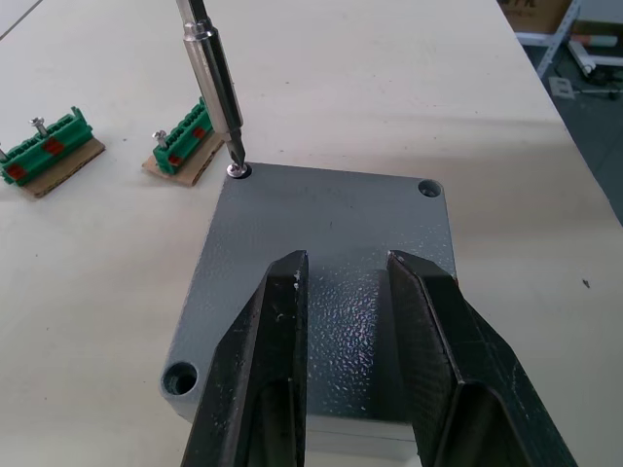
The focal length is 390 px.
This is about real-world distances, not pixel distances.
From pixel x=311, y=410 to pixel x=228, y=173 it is 7.7cm.
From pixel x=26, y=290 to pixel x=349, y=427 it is 14.7cm.
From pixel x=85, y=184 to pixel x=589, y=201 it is 26.5cm.
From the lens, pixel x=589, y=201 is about 20.4cm away.
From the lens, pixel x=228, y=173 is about 12.5cm away.
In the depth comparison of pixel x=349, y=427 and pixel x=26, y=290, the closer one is pixel x=349, y=427.
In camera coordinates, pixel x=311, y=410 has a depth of 8.1cm.
